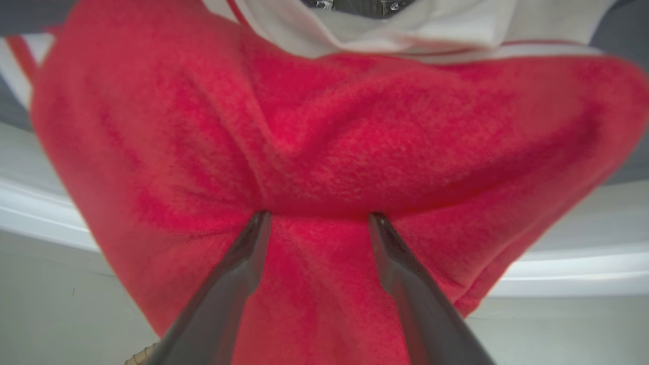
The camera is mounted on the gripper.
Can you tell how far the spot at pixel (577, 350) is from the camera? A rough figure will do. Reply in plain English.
I'd say 41cm.
